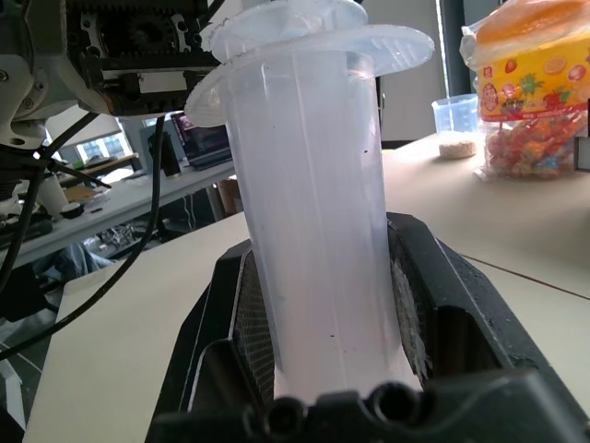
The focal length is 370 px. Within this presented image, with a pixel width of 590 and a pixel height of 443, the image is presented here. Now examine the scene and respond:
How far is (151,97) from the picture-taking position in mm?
146

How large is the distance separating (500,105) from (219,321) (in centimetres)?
52.6

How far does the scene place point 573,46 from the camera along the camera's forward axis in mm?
401

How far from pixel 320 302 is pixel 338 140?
0.04 meters

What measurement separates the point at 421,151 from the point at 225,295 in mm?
712

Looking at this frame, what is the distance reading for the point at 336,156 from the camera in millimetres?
75

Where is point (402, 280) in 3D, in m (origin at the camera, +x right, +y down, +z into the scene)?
(0.024, 0.012, 0.077)

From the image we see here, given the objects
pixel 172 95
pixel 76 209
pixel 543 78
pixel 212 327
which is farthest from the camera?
pixel 76 209

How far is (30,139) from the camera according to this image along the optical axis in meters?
0.22

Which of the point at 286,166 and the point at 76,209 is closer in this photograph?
the point at 286,166

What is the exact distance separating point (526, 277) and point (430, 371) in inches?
11.30

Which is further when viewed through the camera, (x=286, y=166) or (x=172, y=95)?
(x=172, y=95)

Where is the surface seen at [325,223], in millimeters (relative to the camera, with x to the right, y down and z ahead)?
(8, 1, 77)

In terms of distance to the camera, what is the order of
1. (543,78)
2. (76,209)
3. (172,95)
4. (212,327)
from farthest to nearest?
1. (76,209)
2. (543,78)
3. (172,95)
4. (212,327)

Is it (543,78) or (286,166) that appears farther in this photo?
(543,78)

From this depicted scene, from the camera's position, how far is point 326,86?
0.236 ft

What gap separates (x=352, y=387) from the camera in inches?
3.41

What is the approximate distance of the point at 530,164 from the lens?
18.58 inches

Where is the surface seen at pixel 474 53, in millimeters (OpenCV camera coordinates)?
(242, -219, 472)

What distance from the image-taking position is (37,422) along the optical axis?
254mm

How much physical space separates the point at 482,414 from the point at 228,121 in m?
0.07

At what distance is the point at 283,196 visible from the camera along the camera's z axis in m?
0.08

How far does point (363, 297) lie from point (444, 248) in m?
0.02
